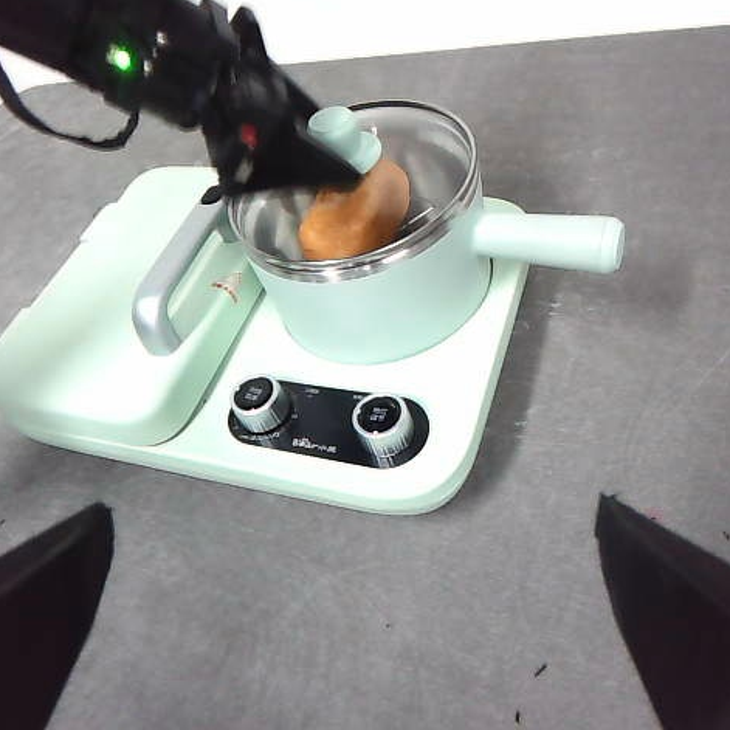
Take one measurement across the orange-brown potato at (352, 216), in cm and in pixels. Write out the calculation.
Real span ≈ 8.1 cm
Endpoints: (301, 243), (409, 188)
Apparent span = √((409 - 301)² + (243 - 188)²) = 121 px
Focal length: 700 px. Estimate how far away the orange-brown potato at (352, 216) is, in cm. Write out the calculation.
Distance = focal length × real span / apparent span = 700 × 8.1 / 121 = 46.9 cm
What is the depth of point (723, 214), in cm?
52.2
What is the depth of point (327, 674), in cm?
38.9
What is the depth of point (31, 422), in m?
0.48
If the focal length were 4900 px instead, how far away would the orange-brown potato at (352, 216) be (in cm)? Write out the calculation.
Distance = focal length × real span / apparent span = 4900 × 8.1 / 121 = 328.0 cm
